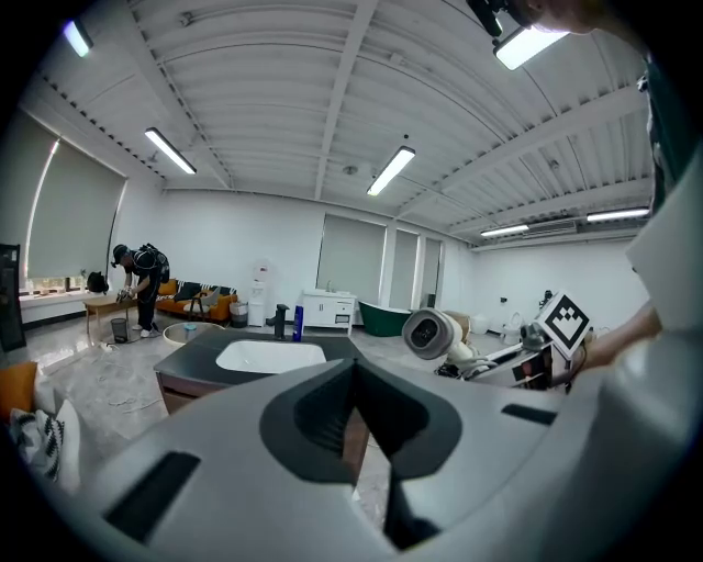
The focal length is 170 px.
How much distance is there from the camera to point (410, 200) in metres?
3.119

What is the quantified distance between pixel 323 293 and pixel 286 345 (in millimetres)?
2272

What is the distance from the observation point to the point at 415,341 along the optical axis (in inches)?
8.34

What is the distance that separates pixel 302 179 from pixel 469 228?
12.678ft

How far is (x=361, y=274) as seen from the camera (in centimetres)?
373.3

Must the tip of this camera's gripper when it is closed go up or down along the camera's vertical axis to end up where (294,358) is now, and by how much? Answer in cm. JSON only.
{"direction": "down", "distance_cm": 31.0}

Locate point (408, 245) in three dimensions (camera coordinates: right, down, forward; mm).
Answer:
(1386, -917, 4053)

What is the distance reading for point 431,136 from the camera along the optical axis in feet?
4.720

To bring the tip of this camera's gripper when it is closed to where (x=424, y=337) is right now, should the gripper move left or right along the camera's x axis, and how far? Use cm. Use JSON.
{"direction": "right", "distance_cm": 8.9}

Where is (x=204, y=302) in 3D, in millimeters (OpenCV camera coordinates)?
(-1990, 285, 1770)

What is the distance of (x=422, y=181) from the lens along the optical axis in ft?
7.859

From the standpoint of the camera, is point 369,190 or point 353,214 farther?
point 353,214

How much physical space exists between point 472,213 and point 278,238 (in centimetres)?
419.5

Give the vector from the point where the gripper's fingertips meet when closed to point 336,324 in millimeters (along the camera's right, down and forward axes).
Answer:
(-326, 759, 2927)

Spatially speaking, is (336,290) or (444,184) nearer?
(444,184)

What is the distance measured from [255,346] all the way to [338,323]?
241.5cm

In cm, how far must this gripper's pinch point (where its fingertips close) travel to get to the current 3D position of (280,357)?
74.9

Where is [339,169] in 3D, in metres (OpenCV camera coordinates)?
(-0.219, -1.791, 2.352)

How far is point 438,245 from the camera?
4.348 m

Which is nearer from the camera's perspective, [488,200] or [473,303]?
[488,200]

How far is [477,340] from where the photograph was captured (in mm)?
3193

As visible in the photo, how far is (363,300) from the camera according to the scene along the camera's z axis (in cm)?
375.4

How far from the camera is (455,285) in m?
4.432

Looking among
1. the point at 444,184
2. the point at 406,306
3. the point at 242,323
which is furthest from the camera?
the point at 406,306

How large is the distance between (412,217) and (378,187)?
1813 millimetres

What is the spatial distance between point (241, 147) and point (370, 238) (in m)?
3.025

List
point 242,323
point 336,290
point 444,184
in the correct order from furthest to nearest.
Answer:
point 336,290 > point 242,323 > point 444,184
